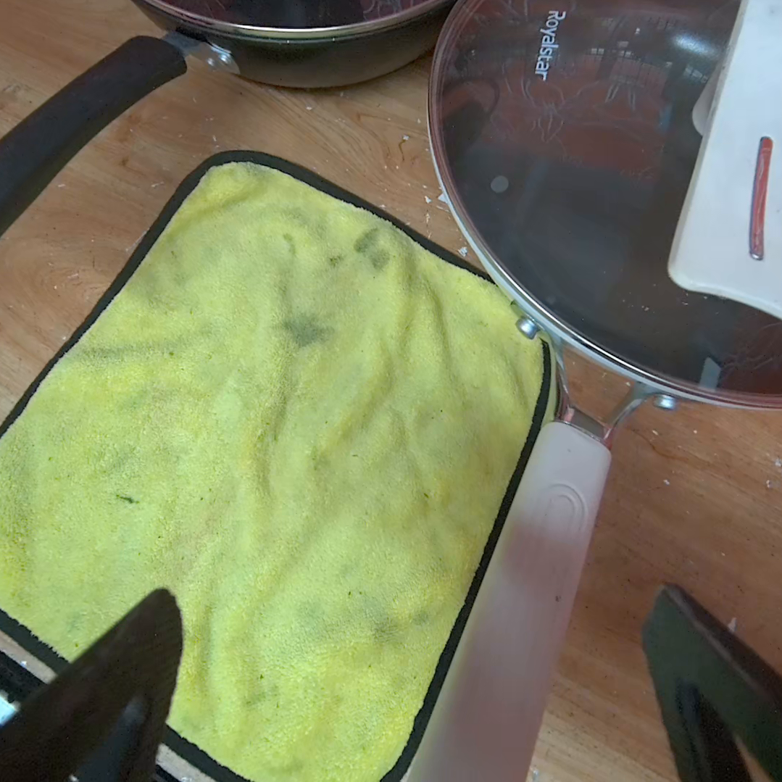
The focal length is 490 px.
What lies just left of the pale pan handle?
Cloth

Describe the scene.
A stained yellow cloth with a black border lies on a wooden surface. Beside it is a pan with a pale handle and a glass lid, and a dark-handled pan is at the top left. Dark gripper fingers show at the bottom corners.

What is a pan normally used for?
Cooking food

Should you shift left or right to be lined up with the white-handled pan near (550, 515)?
That's right.

